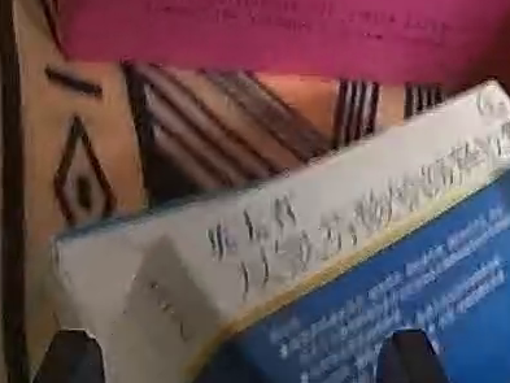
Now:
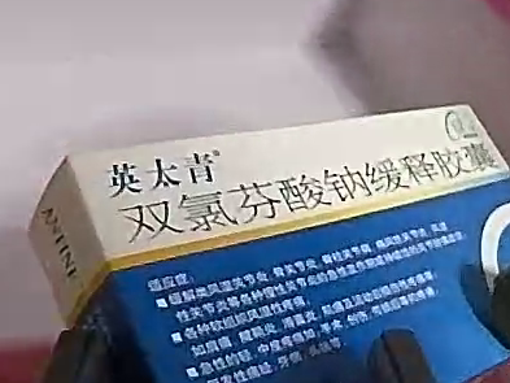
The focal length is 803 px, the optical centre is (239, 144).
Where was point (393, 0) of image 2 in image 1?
out of view
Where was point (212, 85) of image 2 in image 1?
out of view
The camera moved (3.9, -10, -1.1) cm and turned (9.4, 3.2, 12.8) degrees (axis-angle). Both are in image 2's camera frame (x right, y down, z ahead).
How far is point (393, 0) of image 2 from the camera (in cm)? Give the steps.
Same point in image 1: out of view, so can't triangulate
Estimated depth ≈ 43.4 cm
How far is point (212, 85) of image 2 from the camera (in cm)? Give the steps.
Same point in image 1: out of view, so can't triangulate
Estimated depth ≈ 42.5 cm
